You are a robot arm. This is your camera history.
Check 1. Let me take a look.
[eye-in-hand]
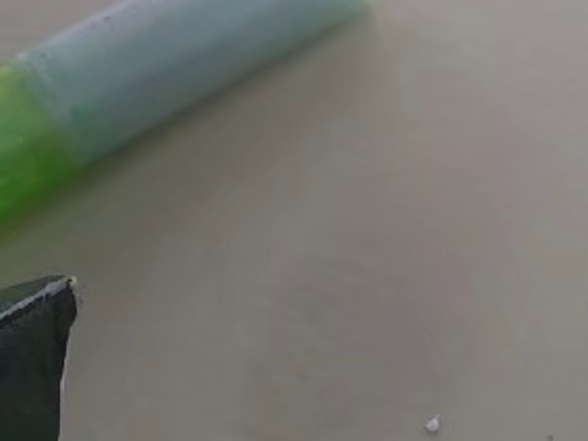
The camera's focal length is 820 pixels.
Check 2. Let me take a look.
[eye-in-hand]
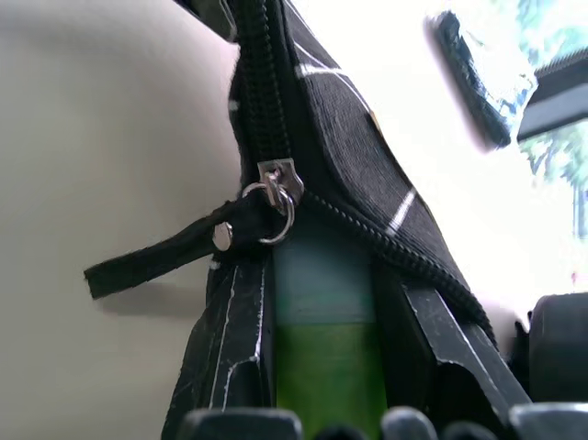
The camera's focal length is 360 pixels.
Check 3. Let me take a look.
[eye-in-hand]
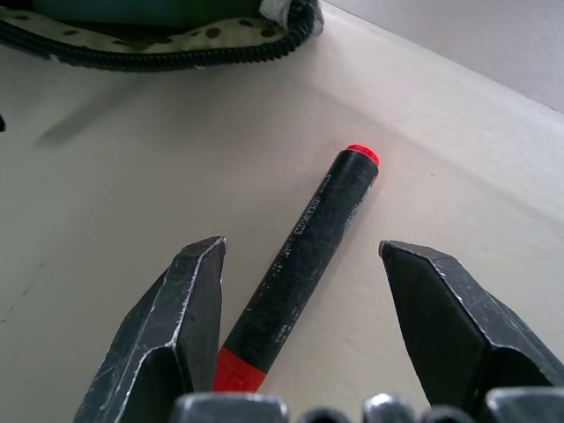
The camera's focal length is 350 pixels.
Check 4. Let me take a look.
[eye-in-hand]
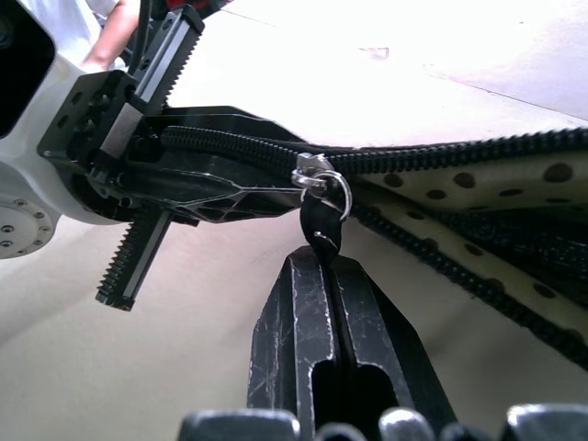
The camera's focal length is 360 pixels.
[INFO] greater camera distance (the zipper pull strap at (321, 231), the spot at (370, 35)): The spot at (370, 35)
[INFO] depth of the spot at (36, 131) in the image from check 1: 0.15 meters
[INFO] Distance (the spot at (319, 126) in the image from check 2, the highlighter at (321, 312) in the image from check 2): 0.04 meters
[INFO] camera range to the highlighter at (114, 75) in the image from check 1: 0.16 meters
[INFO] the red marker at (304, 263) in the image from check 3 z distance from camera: 0.13 meters
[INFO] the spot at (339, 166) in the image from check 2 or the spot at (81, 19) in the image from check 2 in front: The spot at (339, 166) in the image from check 2
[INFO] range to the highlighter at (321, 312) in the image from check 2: 0.08 meters
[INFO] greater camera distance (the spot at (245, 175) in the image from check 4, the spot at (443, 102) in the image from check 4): The spot at (443, 102) in the image from check 4
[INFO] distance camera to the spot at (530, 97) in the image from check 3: 0.17 meters
